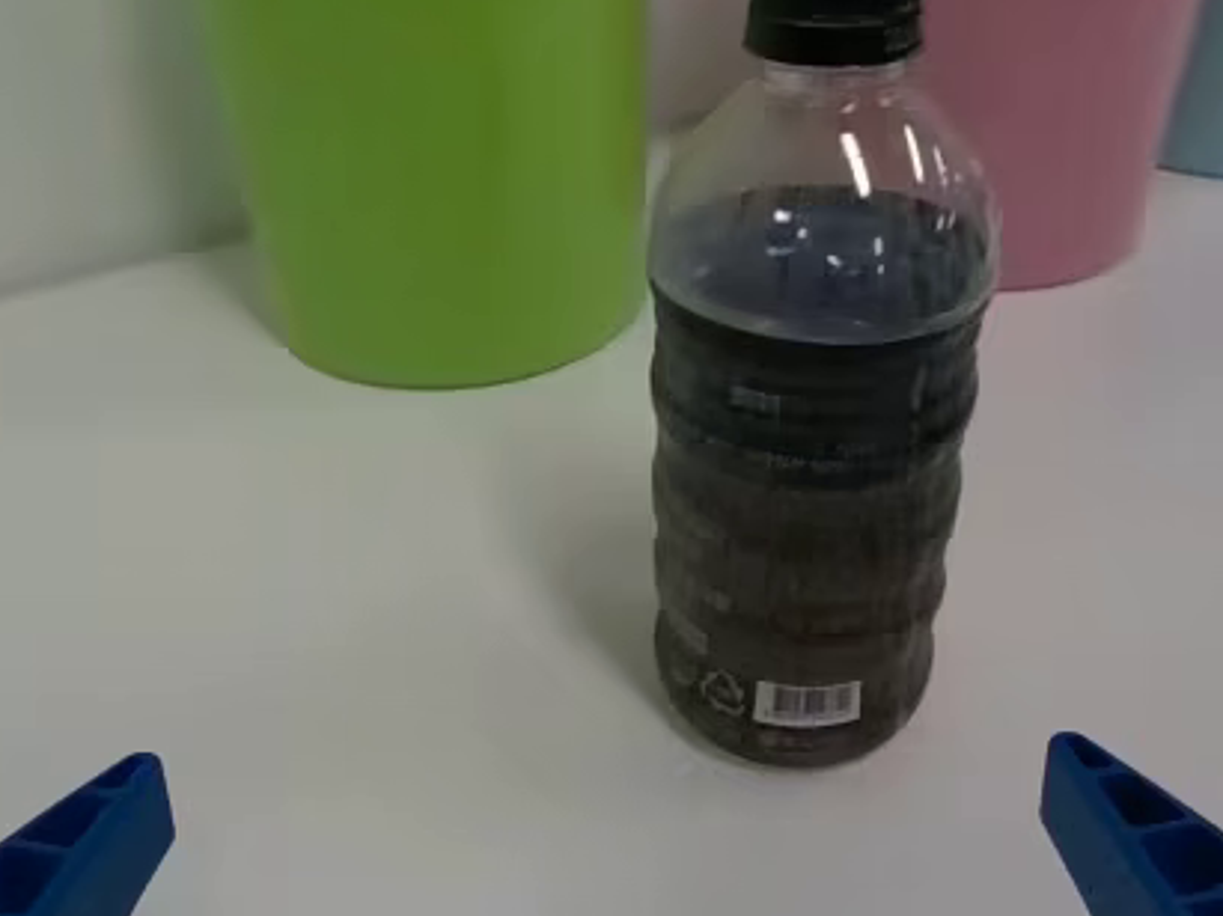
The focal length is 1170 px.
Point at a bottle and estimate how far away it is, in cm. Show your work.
Pixel: (816, 358)
Edges: (656, 339), (980, 339)
Span in pixels = 980 - 656 = 324 px
Real span ≈ 6.3 cm
Distance from the camera = focal length * real span / span in pixels = 1170 * 6.3 / 324 = 22.8 cm
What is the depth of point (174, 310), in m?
0.478
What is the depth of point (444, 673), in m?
0.305
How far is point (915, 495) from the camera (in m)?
0.234
